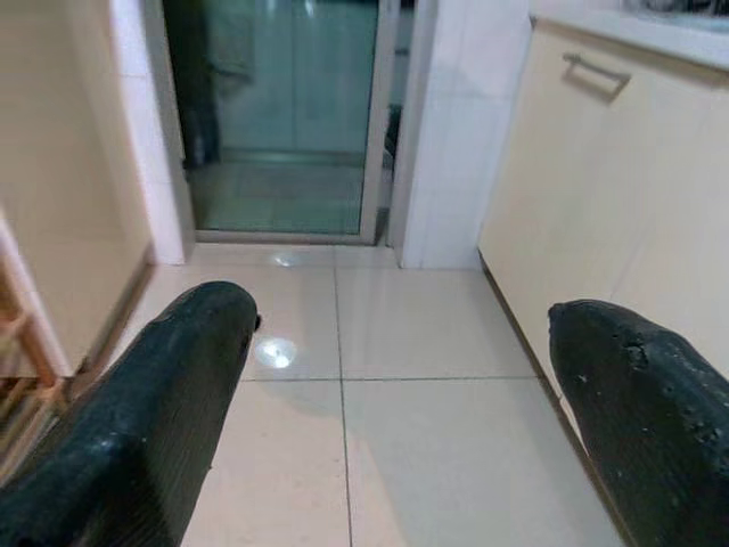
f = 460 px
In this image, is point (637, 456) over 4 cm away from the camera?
yes

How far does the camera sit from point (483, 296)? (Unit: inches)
~50.3 in

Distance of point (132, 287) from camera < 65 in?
yes

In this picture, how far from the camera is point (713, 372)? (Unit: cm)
~6.8 cm

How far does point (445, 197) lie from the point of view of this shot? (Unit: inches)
~47.4 in

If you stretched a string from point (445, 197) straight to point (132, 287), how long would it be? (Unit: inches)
~32.4 in

